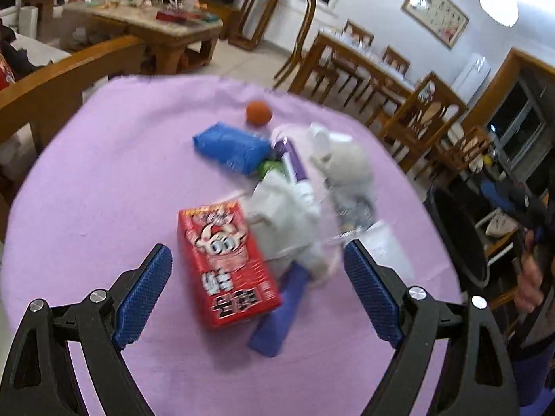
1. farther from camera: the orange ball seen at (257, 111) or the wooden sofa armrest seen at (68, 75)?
the wooden sofa armrest
